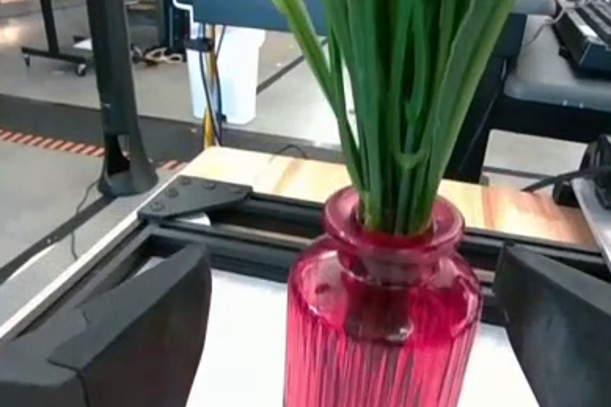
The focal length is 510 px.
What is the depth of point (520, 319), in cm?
9.6
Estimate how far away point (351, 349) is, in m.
0.12
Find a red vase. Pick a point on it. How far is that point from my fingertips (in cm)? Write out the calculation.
Where the fingertips would meet: pixel (358, 266), depth ≈ 11.0 cm
Red vase: pixel (385, 289), depth ≈ 11.9 cm
Ahead = object depth − fingertip depth = 11.9 − 11.0 = 0.9 cm
Right of the fingertips ≈ 0.7 cm
Down from the fingertips ≈ 0.7 cm
Distance = √(ahead² + right² + down²) = √(0.9² + 0.7² + 0.7²) = 1.3 cm
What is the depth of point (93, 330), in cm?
6.7
